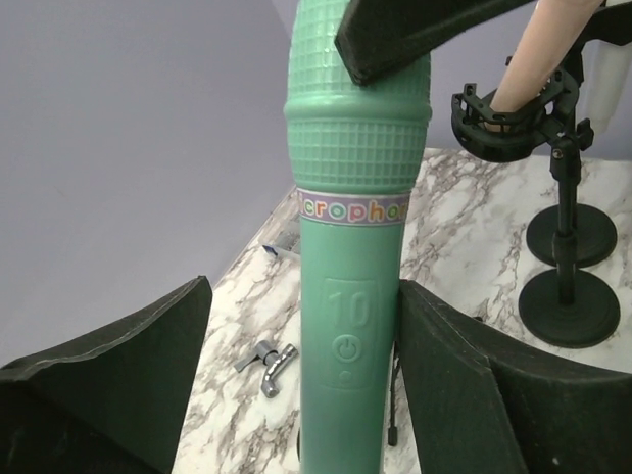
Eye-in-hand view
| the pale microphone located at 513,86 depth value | 0.326 metres |
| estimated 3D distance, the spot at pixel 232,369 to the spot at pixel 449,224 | 0.437 metres |
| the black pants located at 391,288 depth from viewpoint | no black pants visible |
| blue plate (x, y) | no blue plate in this image |
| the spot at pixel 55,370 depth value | 0.068 metres |
